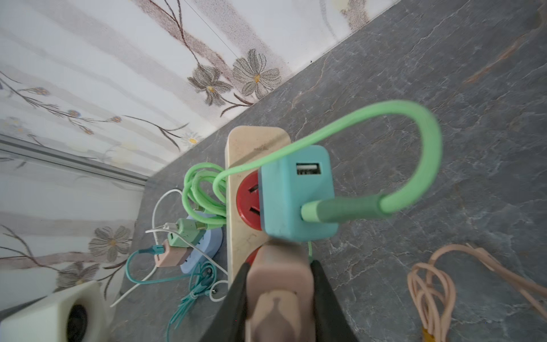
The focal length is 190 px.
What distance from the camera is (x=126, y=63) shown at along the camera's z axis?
0.38m

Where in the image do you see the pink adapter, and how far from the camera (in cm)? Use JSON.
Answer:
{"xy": [277, 287], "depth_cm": 7.3}

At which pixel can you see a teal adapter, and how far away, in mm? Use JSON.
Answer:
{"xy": [296, 195], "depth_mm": 87}

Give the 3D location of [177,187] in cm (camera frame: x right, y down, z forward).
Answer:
(-28.8, 5.9, 55.2)

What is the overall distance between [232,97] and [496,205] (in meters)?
0.46

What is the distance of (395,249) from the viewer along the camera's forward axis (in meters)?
0.20

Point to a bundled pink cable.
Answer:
(428, 284)

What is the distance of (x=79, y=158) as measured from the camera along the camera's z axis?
1.928 feet

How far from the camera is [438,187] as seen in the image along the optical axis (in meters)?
0.20

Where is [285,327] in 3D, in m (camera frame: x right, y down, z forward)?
(0.003, 0.053, 0.067)

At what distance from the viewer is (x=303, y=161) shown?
0.09 m

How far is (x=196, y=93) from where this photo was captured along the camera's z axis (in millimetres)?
446

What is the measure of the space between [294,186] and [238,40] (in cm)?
36.4

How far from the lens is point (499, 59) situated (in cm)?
19.9

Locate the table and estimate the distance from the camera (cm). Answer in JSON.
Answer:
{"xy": [444, 74], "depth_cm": 22.7}

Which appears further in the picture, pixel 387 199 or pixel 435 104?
pixel 435 104

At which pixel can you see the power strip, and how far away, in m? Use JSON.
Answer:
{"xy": [238, 242], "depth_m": 0.121}

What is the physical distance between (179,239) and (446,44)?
454 millimetres

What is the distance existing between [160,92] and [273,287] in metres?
0.49

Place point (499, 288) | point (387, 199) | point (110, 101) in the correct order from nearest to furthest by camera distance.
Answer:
point (387, 199) < point (499, 288) < point (110, 101)

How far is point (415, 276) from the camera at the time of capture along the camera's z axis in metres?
0.18

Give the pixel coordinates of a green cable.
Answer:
(430,130)

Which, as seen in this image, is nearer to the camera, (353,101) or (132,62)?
(353,101)
